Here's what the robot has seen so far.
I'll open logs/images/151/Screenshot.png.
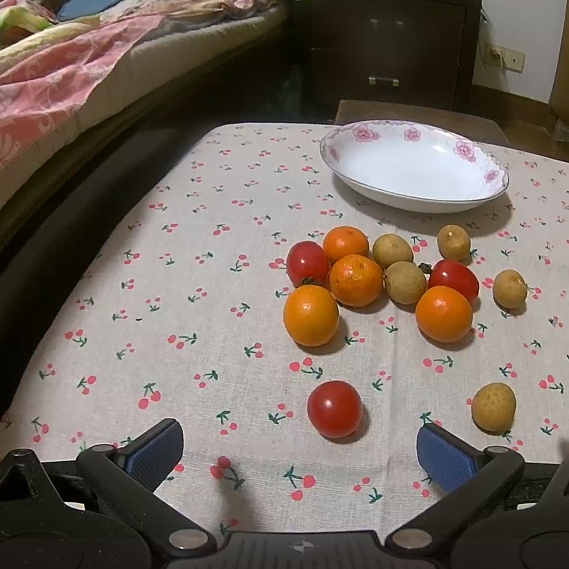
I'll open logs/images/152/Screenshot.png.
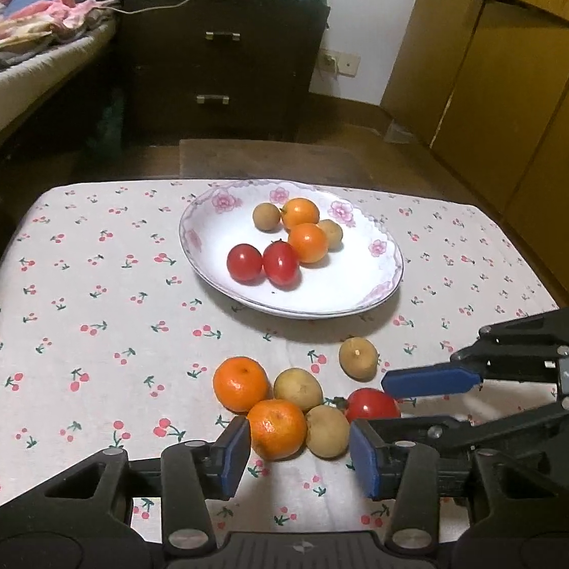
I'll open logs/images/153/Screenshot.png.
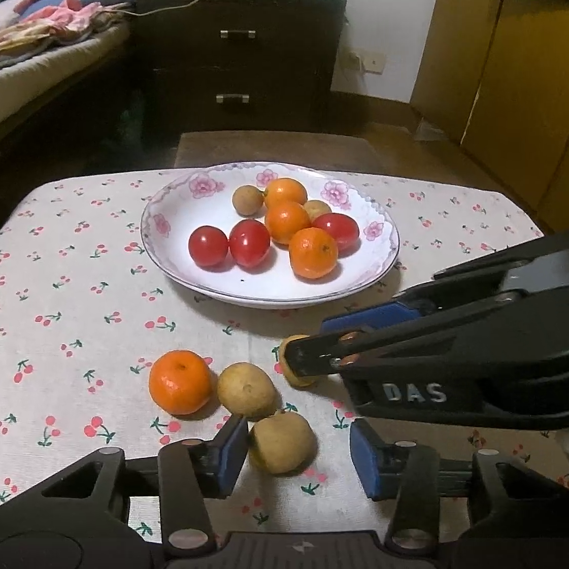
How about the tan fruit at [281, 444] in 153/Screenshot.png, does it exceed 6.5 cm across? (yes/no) no
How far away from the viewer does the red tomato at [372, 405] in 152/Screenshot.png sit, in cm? 21.7 cm
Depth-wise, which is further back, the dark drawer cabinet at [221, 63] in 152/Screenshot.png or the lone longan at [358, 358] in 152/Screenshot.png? the dark drawer cabinet
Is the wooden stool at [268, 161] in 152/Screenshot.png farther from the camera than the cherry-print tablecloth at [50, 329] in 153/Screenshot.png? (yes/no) yes
